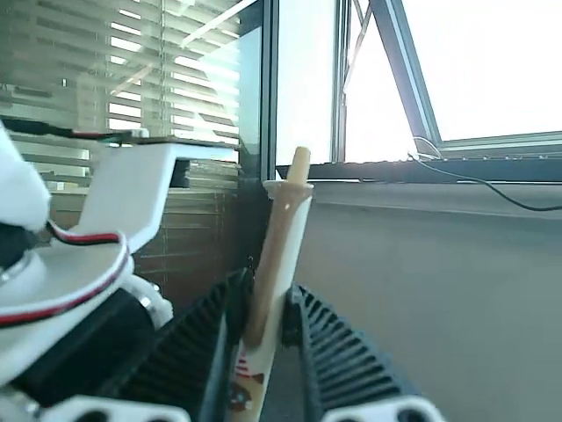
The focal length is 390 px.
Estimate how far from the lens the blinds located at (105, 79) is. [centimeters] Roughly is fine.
Around 56 centimeters.

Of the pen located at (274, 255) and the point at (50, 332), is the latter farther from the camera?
No.

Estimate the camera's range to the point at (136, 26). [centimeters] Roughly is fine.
Approximately 57 centimeters.

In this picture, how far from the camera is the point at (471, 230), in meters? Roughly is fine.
About 0.41 meters from the camera.

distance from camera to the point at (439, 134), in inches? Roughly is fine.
Looks like 36 inches.

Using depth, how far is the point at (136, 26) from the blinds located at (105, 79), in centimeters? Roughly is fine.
About 9 centimeters, straight-line.

